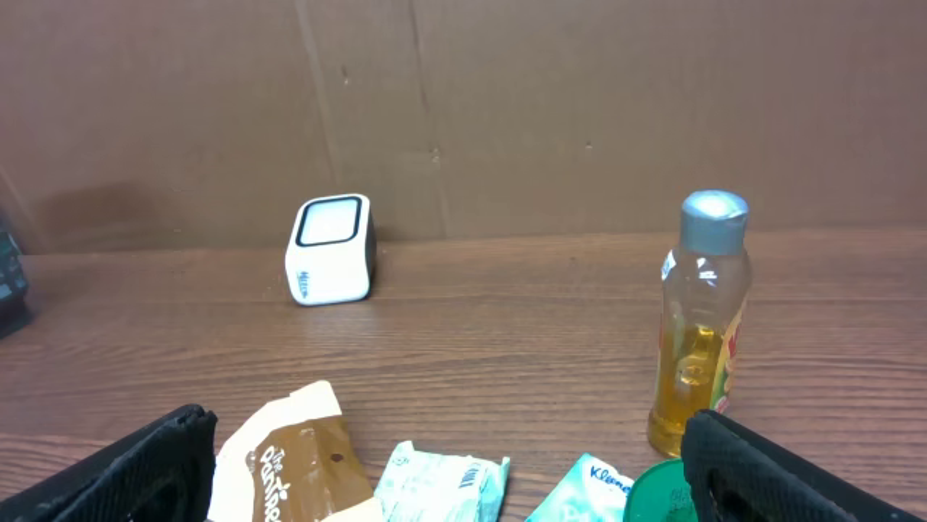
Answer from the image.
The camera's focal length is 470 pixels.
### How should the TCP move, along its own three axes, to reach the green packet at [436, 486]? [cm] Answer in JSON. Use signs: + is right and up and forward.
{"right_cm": -1.4, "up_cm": -16.2, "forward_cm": 12.1}

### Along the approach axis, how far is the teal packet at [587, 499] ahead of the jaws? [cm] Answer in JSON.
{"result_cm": 10.0}

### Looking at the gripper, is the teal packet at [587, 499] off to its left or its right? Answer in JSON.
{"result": "right"}

